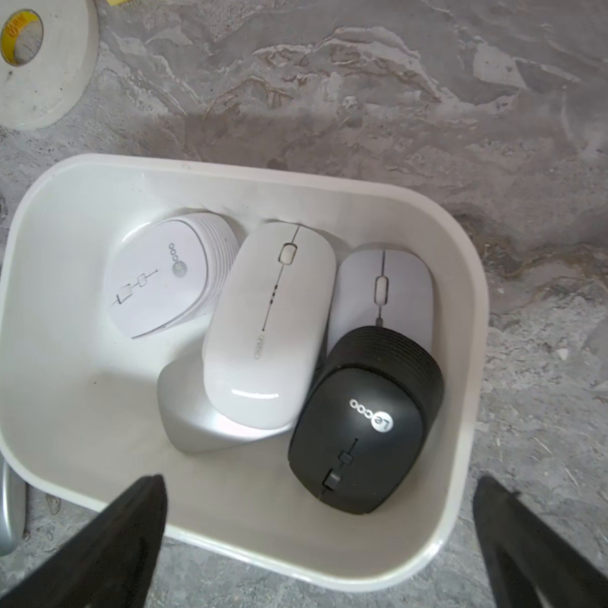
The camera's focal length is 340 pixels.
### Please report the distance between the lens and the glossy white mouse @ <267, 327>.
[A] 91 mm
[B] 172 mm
B

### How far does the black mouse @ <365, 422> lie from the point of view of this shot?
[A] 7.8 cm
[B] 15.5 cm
B

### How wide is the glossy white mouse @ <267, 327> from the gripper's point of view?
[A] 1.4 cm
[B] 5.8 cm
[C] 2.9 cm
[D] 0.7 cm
B

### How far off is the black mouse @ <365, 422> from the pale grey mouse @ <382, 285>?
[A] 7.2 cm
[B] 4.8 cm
A

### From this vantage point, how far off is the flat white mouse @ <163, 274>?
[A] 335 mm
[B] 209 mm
B

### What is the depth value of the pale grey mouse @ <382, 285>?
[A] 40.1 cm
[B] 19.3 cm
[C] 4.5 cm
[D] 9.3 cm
B

